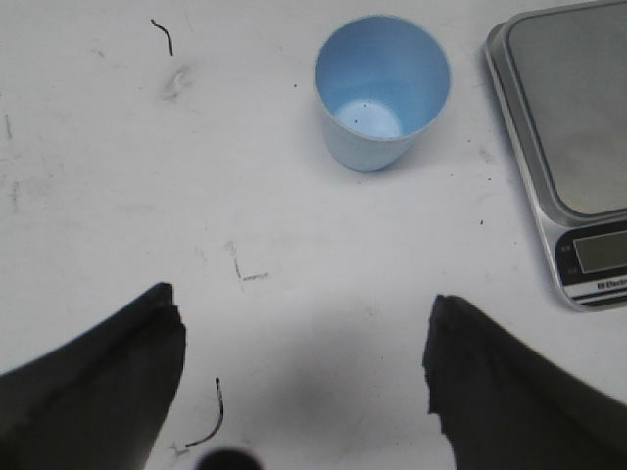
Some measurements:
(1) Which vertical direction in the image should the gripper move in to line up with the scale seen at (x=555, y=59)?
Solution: up
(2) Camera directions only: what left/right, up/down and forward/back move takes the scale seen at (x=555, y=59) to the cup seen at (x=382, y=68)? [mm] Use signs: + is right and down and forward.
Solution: -113, +7, -7
